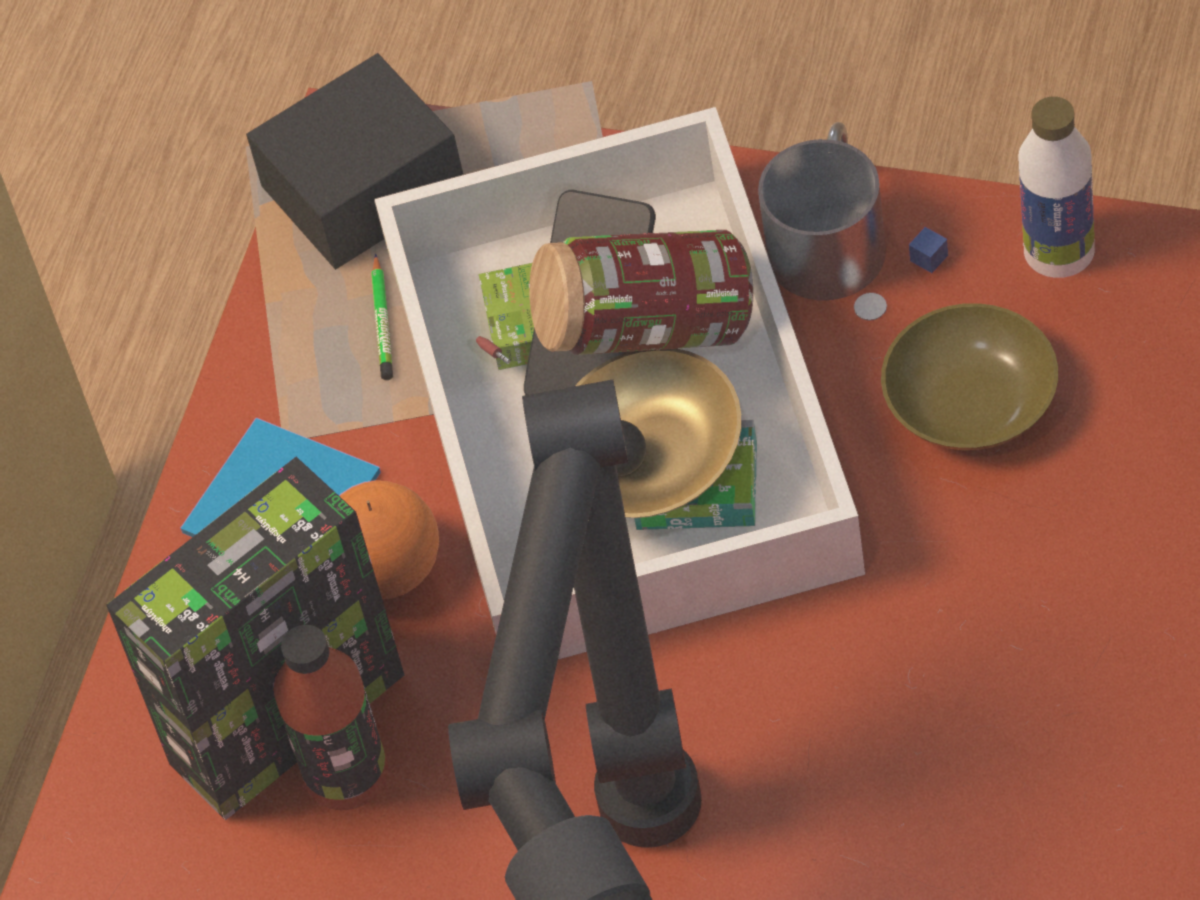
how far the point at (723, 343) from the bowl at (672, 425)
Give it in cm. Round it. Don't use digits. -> seven centimetres
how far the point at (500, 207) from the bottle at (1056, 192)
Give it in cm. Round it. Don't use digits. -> forty-two centimetres
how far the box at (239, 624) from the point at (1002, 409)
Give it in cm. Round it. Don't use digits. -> sixty centimetres
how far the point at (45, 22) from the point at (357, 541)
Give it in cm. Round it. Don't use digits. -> one hundred fifty-four centimetres
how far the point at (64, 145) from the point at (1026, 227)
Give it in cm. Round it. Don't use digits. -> one hundred thirty-six centimetres
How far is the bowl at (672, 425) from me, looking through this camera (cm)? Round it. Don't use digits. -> three hundred three centimetres
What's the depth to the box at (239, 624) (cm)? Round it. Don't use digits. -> two hundred eighty-one centimetres
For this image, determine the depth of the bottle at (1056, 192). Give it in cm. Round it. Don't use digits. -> three hundred four centimetres
